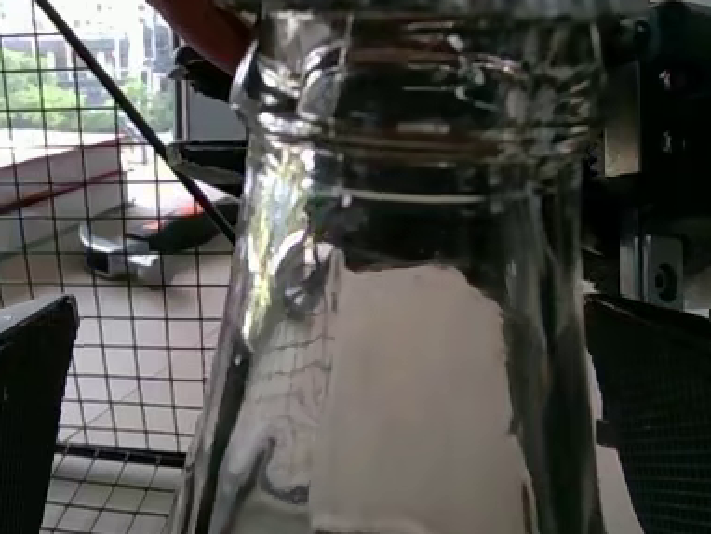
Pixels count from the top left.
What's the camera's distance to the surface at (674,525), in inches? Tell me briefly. I'd estimate 3.2 inches.
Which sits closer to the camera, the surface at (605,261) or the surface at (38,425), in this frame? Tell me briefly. Closer: the surface at (38,425)
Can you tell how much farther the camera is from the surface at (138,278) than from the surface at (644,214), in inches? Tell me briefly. The surface at (138,278) is 11.8 inches farther back.
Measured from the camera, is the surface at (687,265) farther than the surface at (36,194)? No.
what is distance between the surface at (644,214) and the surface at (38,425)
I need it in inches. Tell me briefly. Roughly 4.9 inches in a straight line.
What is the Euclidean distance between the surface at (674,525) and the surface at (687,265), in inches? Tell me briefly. Roughly 3.9 inches in a straight line.
